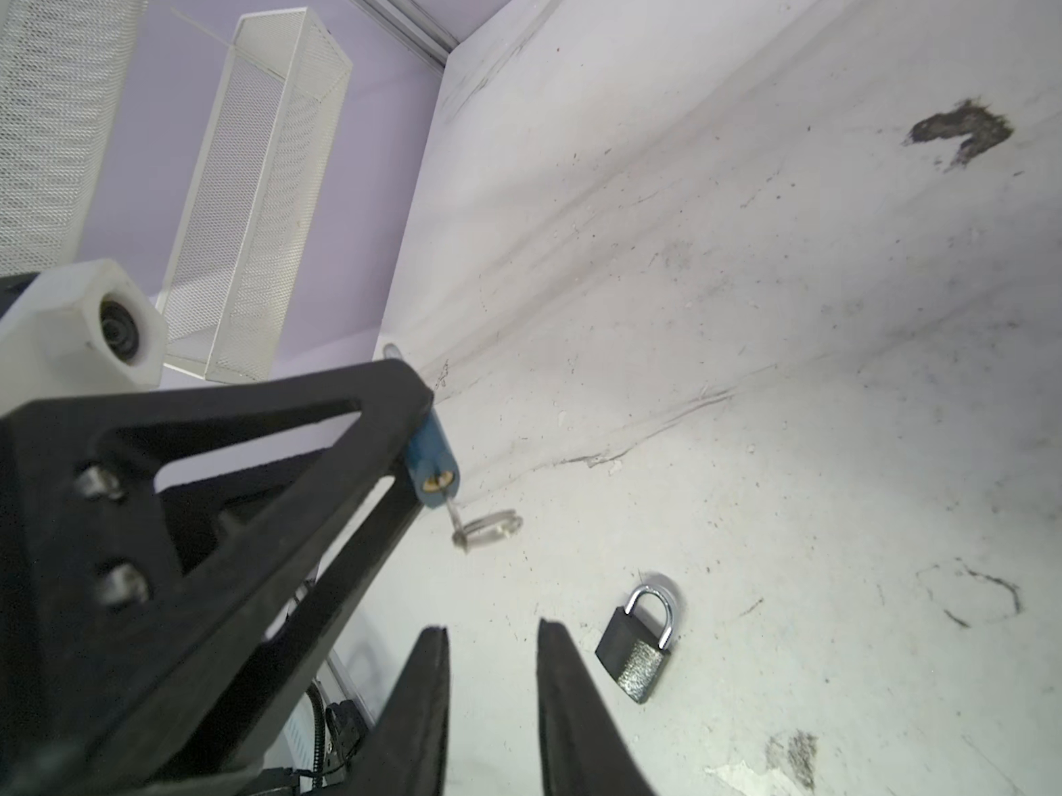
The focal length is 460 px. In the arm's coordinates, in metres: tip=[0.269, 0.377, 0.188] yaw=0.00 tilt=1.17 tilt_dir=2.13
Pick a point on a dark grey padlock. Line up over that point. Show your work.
Dark grey padlock: at (632, 651)
Spot straight below the gripper: (794, 624)
Offset right in the image ≈ -0.073 m
Offset up in the image ≈ -0.012 m
Image right, in the arm's axes = (cos(yaw), sin(yaw)) = (cos(0.00), sin(0.00)) = (1.000, 0.000)
Image up, in the arm's axes = (-sin(yaw), cos(yaw)) = (0.000, 1.000)
Move = offset right × image right + offset up × image up = -0.073 × (1.000, 0.000) + (-0.012) × (0.000, 1.000) = (-0.073, -0.012) m
Target = tip + move = (0.269, 0.377) + (-0.073, -0.012) = (0.196, 0.365) m
Length of the move = √((-0.073)² + (-0.012)²) = 0.074 m
Lined up to begin with (within 0.02 m)? 0.074 ≥ 0.02, so no
